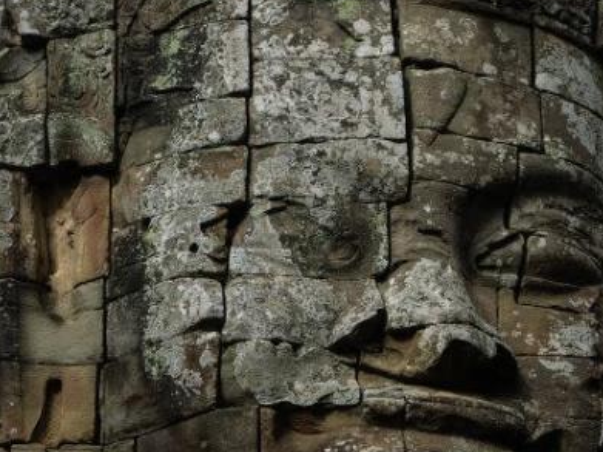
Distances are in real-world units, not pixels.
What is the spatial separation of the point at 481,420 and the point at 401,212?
1.17 metres

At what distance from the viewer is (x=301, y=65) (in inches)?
808

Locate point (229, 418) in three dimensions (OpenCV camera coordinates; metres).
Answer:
(-0.35, 0.92, 19.78)

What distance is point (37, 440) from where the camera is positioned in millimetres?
20296

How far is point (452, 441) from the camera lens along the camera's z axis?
1976 cm

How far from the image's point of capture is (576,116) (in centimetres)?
2097

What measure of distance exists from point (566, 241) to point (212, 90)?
6.32ft

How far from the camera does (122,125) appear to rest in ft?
68.1

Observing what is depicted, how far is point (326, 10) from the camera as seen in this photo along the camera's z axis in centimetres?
2072

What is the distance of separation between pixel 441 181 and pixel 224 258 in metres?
1.16

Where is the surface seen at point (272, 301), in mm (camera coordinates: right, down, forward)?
(-142, 366, 19981)

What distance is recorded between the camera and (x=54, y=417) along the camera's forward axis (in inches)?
802

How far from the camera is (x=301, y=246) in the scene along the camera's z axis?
20144 mm

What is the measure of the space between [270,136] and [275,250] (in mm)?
613

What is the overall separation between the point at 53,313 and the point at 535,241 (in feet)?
7.99

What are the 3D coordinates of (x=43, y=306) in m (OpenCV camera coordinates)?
(-1.29, 0.40, 20.65)

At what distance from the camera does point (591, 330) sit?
20.5 meters

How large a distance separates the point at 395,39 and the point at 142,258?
1.70m
